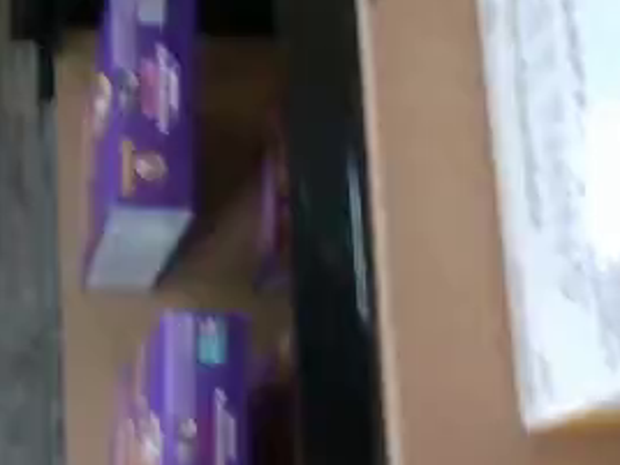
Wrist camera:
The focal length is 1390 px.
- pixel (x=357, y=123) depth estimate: 33cm
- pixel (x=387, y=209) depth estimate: 31cm
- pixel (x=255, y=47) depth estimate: 106cm
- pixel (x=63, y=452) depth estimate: 95cm
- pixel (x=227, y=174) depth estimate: 102cm
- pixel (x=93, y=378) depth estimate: 96cm
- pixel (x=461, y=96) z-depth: 32cm
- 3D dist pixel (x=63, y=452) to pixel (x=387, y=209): 68cm
